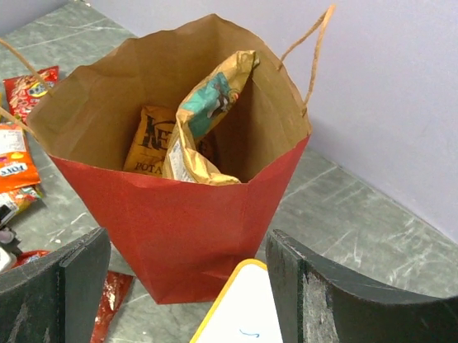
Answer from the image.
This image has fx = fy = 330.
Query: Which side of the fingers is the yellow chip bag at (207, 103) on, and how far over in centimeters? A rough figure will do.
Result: 1 centimeter right
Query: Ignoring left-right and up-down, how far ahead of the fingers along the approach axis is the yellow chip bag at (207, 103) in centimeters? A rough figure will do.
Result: 21 centimeters
